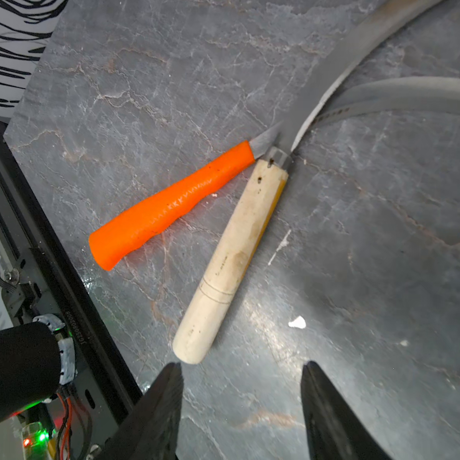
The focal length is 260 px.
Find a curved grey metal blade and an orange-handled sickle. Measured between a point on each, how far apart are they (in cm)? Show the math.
Curved grey metal blade: pixel (301, 114), depth ≈ 15.4 cm
Orange-handled sickle: pixel (153, 214), depth ≈ 18.7 cm
Gap in the image plane ≈ 11.4 cm
Depth gap = 18.7 - 15.4 = 3.3 cm
Distance = √(gap in the image plane² + depth gap²) = √(11.4² + 3.3²) = 11.9 cm
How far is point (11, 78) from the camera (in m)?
0.326
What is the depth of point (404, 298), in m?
0.136
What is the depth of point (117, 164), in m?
0.227
